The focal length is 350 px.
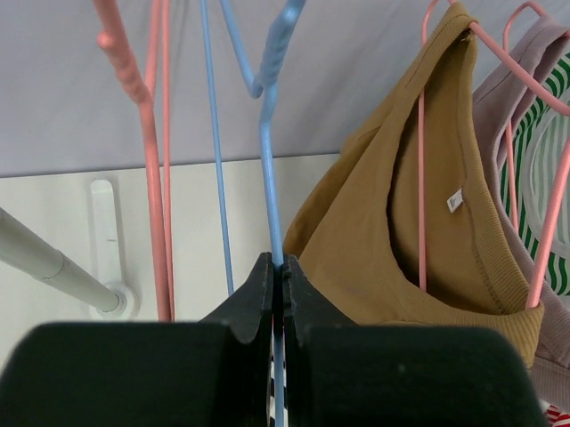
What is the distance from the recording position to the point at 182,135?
489 mm

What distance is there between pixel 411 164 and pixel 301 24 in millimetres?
185

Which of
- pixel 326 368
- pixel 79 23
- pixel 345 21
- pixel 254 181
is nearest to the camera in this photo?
pixel 326 368

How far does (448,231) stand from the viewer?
0.745 feet

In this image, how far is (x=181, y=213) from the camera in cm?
53.1

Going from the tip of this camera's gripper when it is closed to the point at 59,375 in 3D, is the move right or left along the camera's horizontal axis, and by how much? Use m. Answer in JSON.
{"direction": "left", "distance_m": 0.019}

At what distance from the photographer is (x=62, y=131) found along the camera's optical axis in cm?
43.0

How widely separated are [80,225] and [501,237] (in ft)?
1.70

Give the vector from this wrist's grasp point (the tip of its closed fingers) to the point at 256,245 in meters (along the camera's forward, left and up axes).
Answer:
(0.389, 0.045, -0.025)

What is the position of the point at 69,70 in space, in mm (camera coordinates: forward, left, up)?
(342, 216, 146)

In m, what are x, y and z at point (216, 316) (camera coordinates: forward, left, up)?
(0.080, 0.016, -0.023)

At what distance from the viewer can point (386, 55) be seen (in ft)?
1.36

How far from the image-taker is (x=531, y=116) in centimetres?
38.2

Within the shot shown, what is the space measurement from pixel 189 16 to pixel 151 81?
84 millimetres

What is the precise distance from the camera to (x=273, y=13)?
1.067ft

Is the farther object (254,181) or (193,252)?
(254,181)

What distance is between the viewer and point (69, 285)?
0.27 metres

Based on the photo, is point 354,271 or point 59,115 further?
point 59,115

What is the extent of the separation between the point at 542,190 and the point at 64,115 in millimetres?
533

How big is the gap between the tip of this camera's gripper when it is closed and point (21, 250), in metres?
0.15

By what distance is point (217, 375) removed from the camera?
0.104 ft

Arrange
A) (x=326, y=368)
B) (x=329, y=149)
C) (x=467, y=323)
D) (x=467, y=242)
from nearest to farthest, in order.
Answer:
(x=326, y=368), (x=467, y=323), (x=467, y=242), (x=329, y=149)

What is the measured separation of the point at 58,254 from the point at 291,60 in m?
0.30

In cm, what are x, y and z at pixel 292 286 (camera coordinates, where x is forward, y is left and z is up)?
(10.2, -0.2, -2.1)

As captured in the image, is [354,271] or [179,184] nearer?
[354,271]

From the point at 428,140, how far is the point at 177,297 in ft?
1.26

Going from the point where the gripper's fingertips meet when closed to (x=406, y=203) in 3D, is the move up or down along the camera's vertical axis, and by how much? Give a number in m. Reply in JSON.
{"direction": "up", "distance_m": 0.030}
